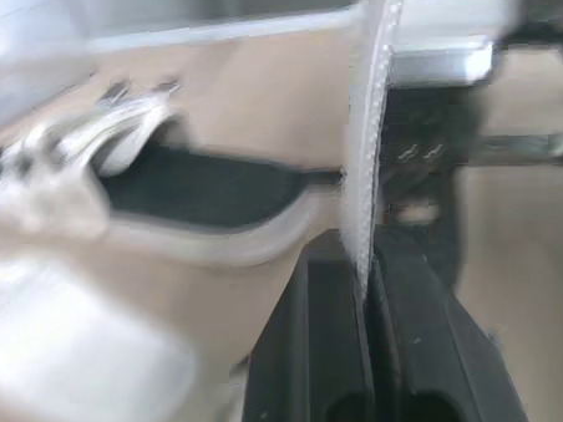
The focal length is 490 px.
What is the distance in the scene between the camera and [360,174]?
0.075 meters

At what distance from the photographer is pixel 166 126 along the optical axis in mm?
340

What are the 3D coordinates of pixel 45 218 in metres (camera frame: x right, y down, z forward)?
(-0.148, 0.005, 0.316)

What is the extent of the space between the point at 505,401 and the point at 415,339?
13mm

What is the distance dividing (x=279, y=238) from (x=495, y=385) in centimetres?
21.6

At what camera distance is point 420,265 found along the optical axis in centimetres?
7.2

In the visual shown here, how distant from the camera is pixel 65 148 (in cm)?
29.2

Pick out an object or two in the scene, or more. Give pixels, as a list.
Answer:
- white strap (376, 113)

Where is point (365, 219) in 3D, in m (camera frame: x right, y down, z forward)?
(0.013, 0.001, 0.075)

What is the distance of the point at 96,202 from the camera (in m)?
0.291

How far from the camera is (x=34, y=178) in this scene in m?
0.296

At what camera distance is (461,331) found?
0.063 metres

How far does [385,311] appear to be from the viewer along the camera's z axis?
0.065m

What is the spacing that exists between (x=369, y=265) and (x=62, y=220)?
11.11 inches
